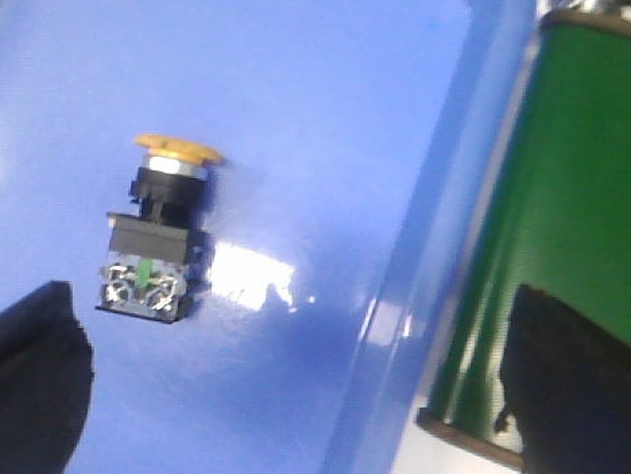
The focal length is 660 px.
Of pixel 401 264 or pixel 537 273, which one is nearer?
pixel 537 273

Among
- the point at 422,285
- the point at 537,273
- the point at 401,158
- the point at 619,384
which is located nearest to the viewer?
the point at 619,384

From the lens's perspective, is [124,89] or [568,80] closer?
[568,80]

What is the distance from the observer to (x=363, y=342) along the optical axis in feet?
0.948

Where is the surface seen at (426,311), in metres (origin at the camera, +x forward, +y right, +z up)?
(0.264, 0.044, -0.029)

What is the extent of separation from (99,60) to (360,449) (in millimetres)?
210

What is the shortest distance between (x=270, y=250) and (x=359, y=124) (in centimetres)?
7.0

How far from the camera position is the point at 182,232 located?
0.879 feet

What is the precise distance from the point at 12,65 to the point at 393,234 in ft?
0.643

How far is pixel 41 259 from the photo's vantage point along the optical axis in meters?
0.299

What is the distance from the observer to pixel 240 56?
307 millimetres

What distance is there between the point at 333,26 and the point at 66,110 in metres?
0.132

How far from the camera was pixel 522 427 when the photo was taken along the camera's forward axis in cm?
10.7

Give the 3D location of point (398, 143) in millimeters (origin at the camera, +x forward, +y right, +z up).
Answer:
(298, 38, 42)

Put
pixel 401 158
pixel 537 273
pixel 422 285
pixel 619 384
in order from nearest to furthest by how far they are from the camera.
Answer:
pixel 619 384 < pixel 537 273 < pixel 422 285 < pixel 401 158

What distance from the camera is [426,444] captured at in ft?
0.947

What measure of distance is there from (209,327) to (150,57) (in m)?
0.129

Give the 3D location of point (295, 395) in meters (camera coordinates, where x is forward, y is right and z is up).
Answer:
(0.291, -0.008, -0.067)

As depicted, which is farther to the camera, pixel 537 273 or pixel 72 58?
pixel 72 58

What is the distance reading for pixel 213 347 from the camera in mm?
294

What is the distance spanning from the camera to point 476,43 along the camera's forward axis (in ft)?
0.938

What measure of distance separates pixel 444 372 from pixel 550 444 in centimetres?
13.4

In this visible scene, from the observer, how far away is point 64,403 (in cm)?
9.7
